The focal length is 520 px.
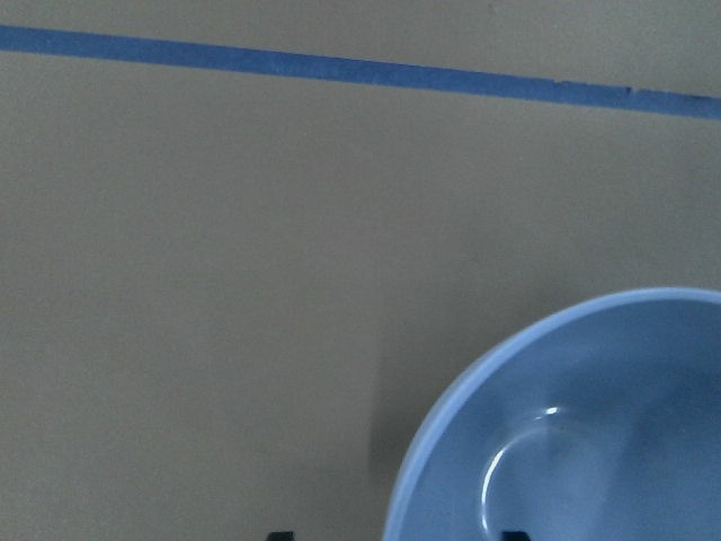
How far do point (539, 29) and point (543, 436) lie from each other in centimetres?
15.9

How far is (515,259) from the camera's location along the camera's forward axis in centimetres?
20.1

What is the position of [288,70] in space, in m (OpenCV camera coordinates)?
(-0.028, -0.078, 0.201)

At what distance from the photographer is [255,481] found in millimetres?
185

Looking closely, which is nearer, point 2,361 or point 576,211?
point 2,361

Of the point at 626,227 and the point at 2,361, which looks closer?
the point at 2,361

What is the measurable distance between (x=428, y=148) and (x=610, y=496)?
144mm

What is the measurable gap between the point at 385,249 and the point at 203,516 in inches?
4.51

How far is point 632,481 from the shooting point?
189 millimetres

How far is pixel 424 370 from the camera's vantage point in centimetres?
19.4

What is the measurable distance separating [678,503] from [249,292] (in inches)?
6.79

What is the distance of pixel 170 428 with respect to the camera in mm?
184

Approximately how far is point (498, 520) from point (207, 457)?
105 millimetres

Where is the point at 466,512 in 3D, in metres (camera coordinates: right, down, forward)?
(0.037, 0.083, 0.183)

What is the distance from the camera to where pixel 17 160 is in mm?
188

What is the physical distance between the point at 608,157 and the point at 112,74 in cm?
19.4

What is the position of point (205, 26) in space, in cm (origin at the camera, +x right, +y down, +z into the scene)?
(-5.9, -9.4, 19.9)

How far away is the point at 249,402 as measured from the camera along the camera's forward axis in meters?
0.187

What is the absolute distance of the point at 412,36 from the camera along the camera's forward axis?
8.13 inches

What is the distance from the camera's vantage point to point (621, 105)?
21.1cm
